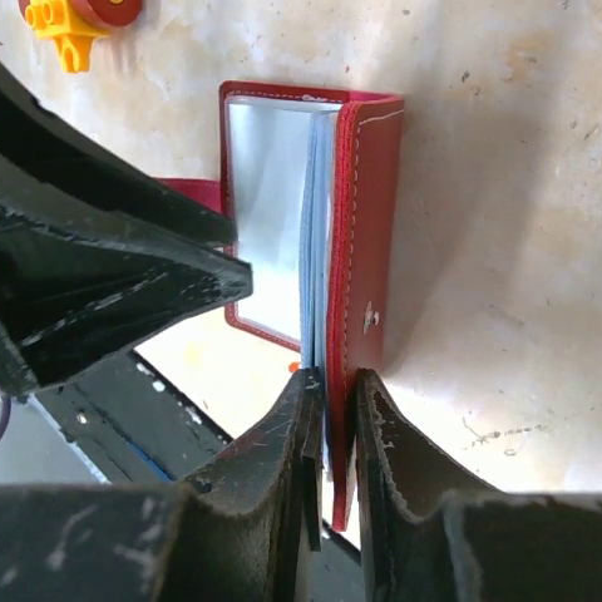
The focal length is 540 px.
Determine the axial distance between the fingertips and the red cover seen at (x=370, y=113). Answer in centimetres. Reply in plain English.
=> The remaining forward travel before the fingers are even with the red cover seen at (x=370, y=113) is 5.0 cm.
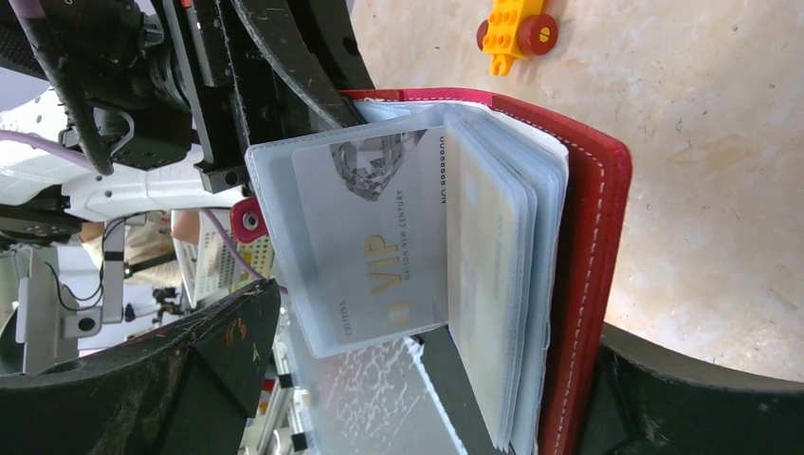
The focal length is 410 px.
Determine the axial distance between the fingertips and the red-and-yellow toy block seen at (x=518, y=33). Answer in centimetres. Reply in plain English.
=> The remaining forward travel before the fingers are even with the red-and-yellow toy block seen at (x=518, y=33) is 21.3 cm.
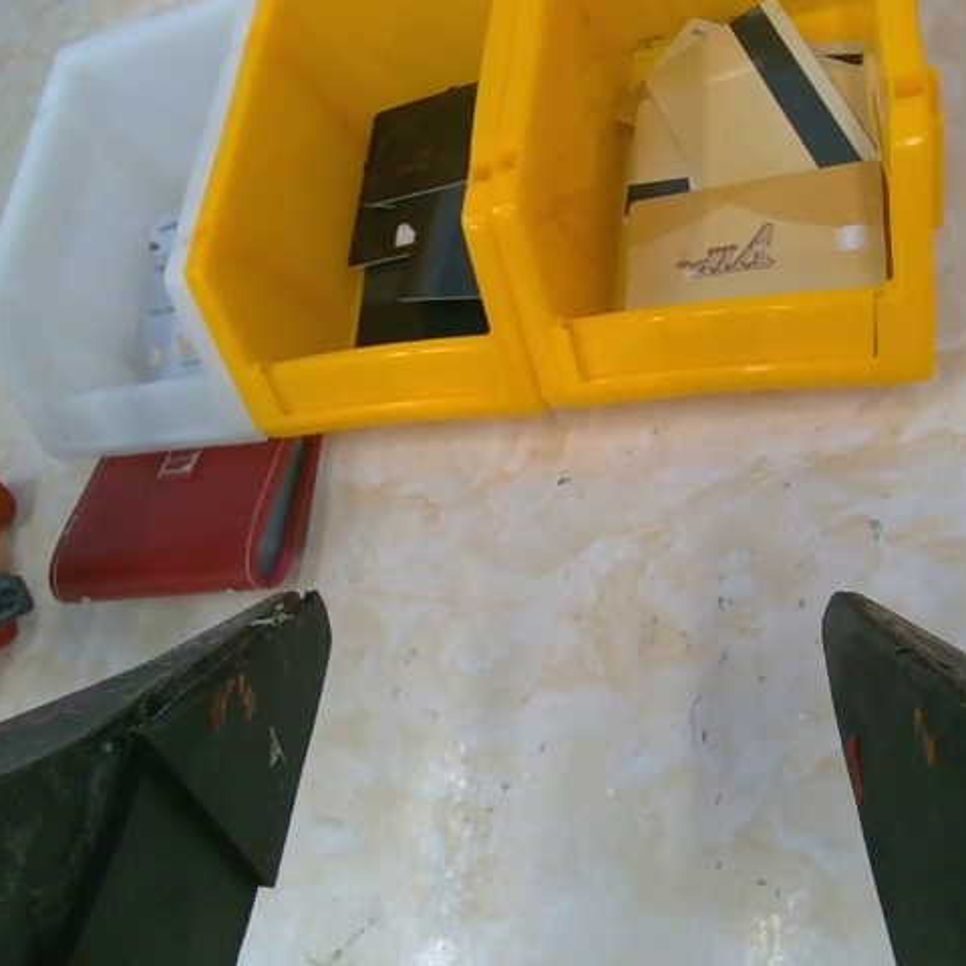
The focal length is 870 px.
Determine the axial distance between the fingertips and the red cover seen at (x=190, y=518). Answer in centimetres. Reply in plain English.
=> The remaining forward travel before the fingers are even with the red cover seen at (x=190, y=518) is 12.6 cm.
